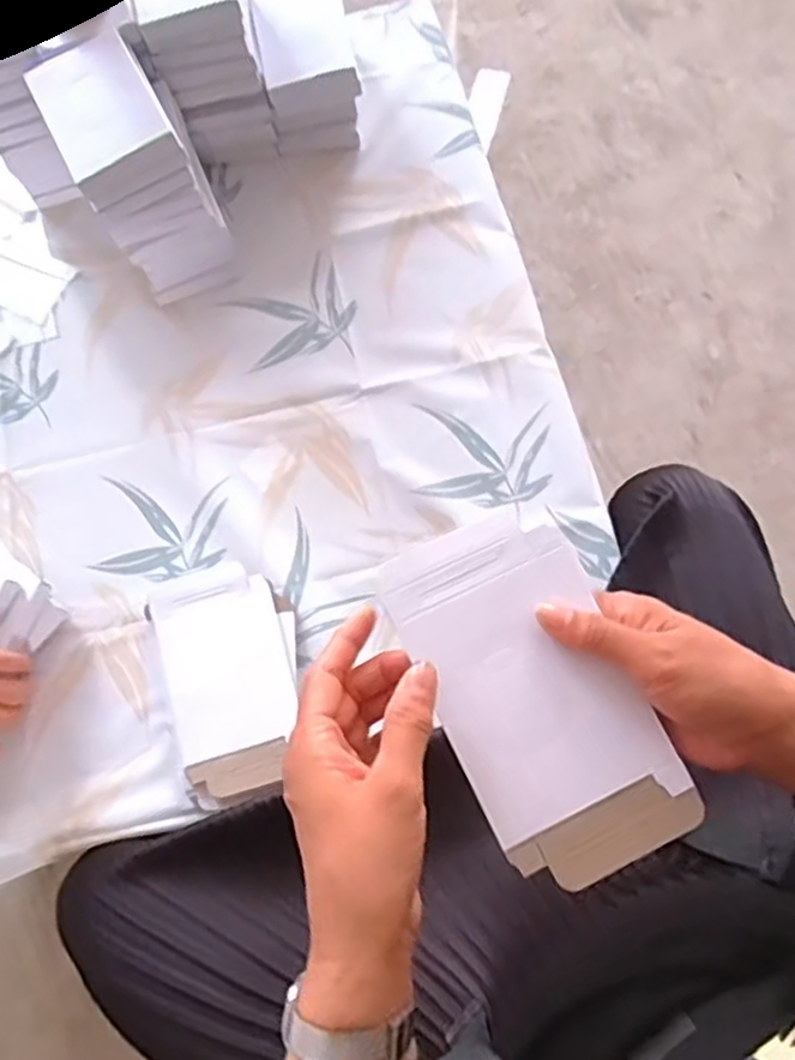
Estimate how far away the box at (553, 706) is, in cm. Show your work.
Edge pixels: (454, 530), (623, 868)
True size ≈ 19.5 cm
Size in the image = √((623 − 454)² + (868 − 530)²) = 378 px
Focal length ≈ 800 px
Depth = focal length × true size ÷ size in the image = 800 × 19.5 ÷ 378 = 41.3 cm
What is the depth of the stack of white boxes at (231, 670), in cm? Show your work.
Edge pixels: (210, 569), (259, 796)
True size ≈ 19.6 cm
Size in the image = √((259 − 210)² + (796 − 569)²) = 232 px
Depth = focal length × true size ÷ size in the image = 800 × 19.6 ÷ 232 = 67.6 cm
